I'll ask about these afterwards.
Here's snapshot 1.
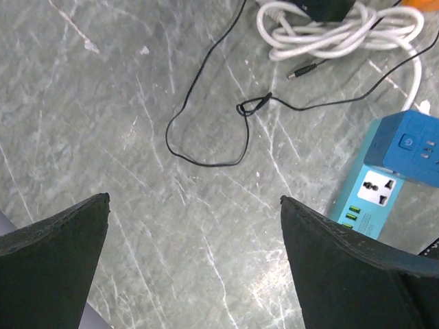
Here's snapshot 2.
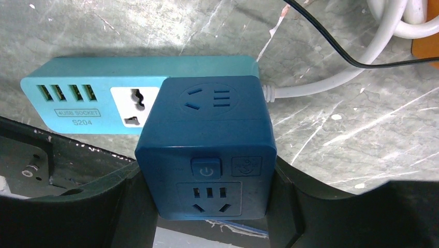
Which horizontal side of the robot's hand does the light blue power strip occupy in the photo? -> left
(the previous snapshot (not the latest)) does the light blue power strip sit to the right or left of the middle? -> right
